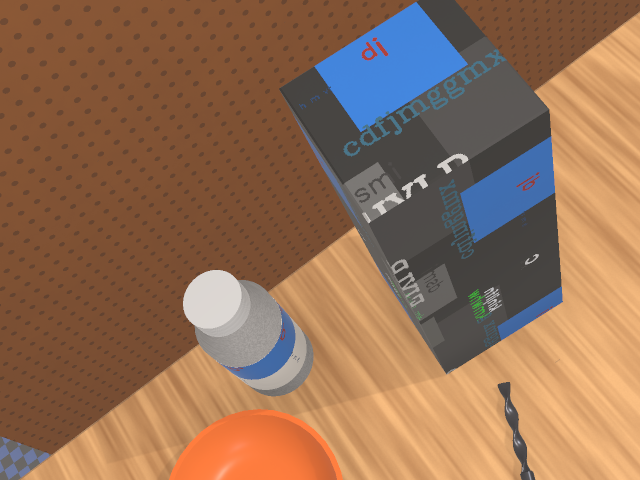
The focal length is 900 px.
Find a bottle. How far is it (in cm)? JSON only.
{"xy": [248, 332], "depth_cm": 44.0}
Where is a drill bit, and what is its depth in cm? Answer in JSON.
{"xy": [517, 437], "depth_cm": 46.2}
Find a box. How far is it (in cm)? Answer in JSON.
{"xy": [440, 173], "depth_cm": 31.4}
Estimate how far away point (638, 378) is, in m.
0.463
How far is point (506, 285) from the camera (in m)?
0.428
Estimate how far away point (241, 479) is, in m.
0.494
